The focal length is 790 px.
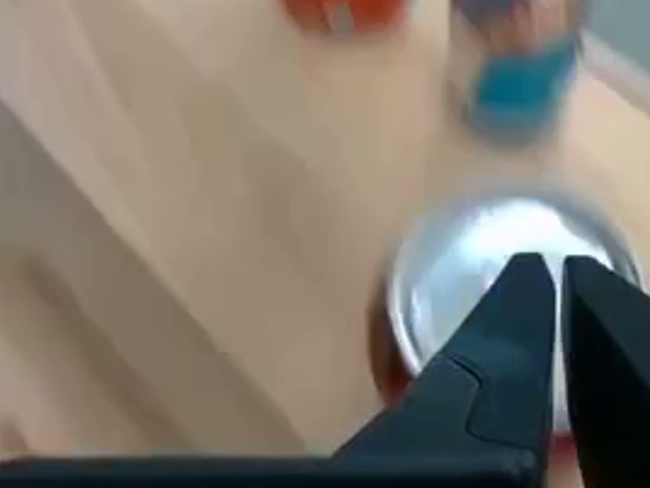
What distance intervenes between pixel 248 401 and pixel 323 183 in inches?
3.64

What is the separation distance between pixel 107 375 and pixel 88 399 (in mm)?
11

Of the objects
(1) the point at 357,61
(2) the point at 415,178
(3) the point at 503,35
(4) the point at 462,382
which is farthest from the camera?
(1) the point at 357,61

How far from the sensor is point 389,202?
1.044 feet

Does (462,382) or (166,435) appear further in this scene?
(166,435)

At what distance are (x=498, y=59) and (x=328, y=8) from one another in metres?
0.095

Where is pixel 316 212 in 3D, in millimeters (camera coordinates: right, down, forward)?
(-2, -13, 321)

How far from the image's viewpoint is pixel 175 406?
34.2 cm

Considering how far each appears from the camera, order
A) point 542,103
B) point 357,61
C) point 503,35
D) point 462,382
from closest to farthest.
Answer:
point 462,382 < point 503,35 < point 542,103 < point 357,61

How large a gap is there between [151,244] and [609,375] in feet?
0.876

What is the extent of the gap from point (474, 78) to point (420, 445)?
25.3cm

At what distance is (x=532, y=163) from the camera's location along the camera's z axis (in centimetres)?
31.7

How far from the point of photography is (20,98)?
36.8 centimetres

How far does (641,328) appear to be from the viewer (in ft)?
0.252

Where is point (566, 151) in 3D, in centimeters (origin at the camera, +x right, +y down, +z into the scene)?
(10.0, -3.8, 31.7)

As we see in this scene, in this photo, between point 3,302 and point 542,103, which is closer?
point 542,103

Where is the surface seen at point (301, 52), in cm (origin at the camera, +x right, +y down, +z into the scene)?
(-0.9, -8.7, 36.0)

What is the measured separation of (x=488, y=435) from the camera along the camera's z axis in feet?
0.200

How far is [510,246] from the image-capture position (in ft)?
0.556

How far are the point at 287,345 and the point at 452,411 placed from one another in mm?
235

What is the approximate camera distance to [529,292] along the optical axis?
0.290 ft

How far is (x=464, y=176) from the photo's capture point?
31.9 centimetres

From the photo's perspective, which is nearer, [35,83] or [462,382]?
[462,382]
